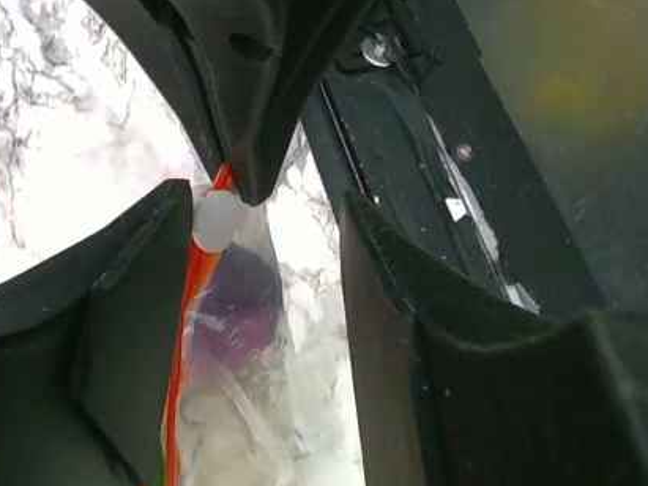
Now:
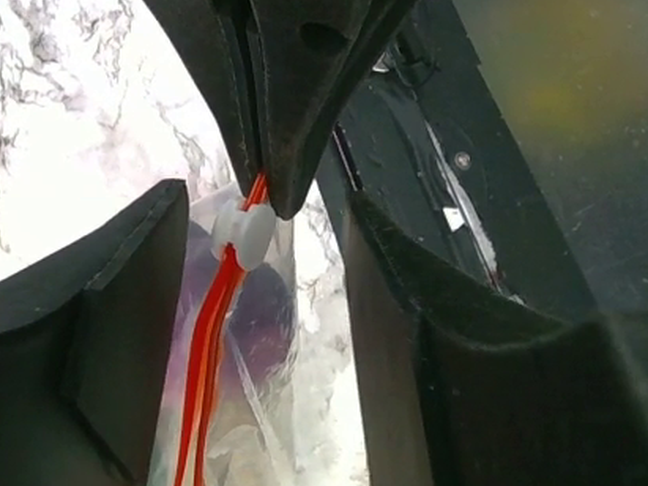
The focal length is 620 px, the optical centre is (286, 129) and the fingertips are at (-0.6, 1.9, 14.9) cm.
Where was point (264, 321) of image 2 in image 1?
[245, 305]
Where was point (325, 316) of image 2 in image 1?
[329, 306]
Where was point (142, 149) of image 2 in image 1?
[150, 146]
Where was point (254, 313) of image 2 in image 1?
[234, 297]
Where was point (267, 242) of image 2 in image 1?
[232, 225]
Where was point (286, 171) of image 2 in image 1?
[244, 162]
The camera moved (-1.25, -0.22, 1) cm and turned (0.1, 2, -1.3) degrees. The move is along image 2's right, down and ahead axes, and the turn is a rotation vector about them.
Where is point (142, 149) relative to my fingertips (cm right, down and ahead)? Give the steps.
In image 1: (150, 146)
Lens distortion: small
Without the rotation = (150, 146) rotated by (-0.1, -2, 1.3) degrees = (127, 144)
Parallax in x = 127 - 142 = -15 px
Pixels from centre = 127 - 286 = -159 px
Depth = (focal length * move right - pixels from centre * move ahead) / parallax = (620 * (-1.25) - (-159) * 1) / (-15) = (-775 - (-159)) / (-15) = -616 / (-15) = 41.1 cm
Right of the camera = (x - centre x) * depth / focal length = (142 - 286) * 41.1 / 620 = -9.5 cm
Down from the camera = (y - centre y) * depth / focal length = (149 - 129) * 41.1 / 620 = 1.3 cm
Offset = (right, down, depth) - fingertips = (-9.5, 1.3, 41.1) - (-0.6, 1.9, 14.9) = (-8.9, -0.6, 26.2) cm
Is that point where the fingertips would close? no
